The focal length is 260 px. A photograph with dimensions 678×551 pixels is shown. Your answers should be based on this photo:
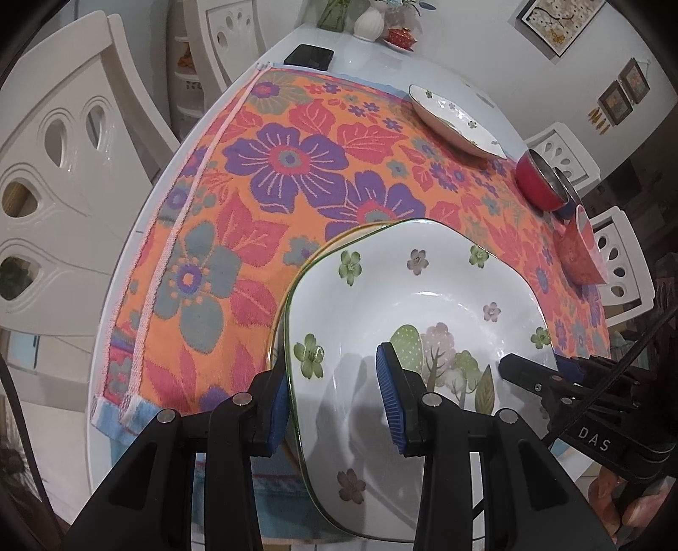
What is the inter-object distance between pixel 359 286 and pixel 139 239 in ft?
0.520

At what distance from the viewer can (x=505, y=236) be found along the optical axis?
273 millimetres

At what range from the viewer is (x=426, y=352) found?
5.84 inches

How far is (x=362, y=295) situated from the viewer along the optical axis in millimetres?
143

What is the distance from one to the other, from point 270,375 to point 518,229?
361mm

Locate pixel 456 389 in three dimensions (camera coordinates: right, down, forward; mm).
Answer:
(76, 68, 143)

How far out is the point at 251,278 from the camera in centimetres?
15.8

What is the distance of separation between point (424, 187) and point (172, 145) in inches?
13.56

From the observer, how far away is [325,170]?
21.7cm

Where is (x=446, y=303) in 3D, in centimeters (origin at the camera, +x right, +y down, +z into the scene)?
(7.5, 1.4, 16.5)

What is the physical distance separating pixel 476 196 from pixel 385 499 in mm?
327

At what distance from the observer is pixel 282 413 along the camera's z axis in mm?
81

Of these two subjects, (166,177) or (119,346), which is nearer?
(119,346)

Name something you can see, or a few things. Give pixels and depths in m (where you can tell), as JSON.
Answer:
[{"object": "gold-rimmed plate", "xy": [273, 342]}, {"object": "floral orange cloth", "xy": [271, 178], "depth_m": 0.194}, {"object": "red bowl", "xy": [540, 184], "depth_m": 0.302}, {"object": "black phone", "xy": [309, 55]}, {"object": "white table", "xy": [381, 59]}, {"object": "pink bowl", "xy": [583, 250]}]

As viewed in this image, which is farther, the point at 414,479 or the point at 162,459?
the point at 414,479

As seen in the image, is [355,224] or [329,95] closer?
[355,224]

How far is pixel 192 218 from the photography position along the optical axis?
0.159 metres

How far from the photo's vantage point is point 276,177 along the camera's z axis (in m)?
0.196
